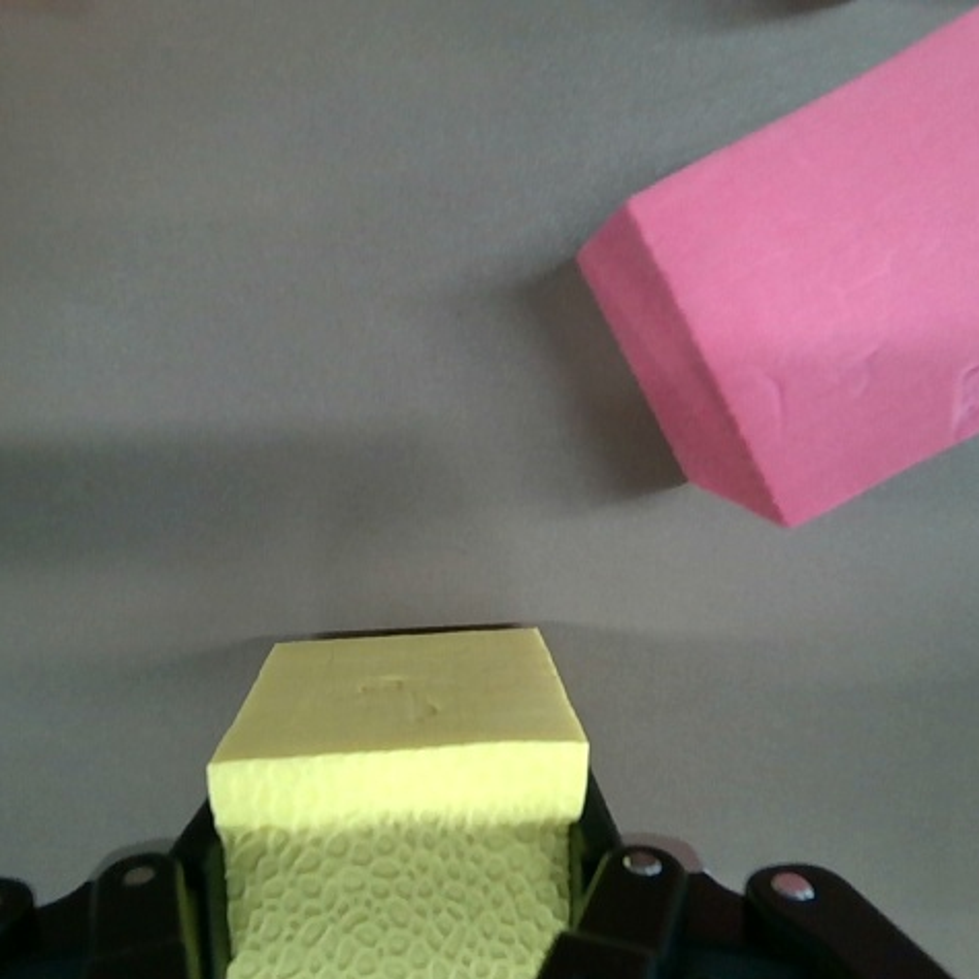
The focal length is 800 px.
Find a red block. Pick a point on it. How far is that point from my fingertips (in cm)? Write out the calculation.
Where the fingertips would meet: at (409, 788), depth ~ 16.4 cm
Red block: at (860, 268), depth ~ 12.2 cm
Forward = object depth - fingertip depth = 12.2 - 16.4 = -4.2 cm
Right of the fingertips ~ 7.2 cm
Down from the fingertips ~ -9.5 cm
Straight-line distance = sqrt(forward**2 + right**2 + down**2) = sqrt((-4.2)**2 + 7.2**2 + (-9.5)**2) = 12.6 cm
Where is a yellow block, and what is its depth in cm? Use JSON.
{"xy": [400, 792], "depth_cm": 12.5}
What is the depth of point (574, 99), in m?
0.174
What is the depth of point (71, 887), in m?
0.206
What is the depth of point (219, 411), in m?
0.186
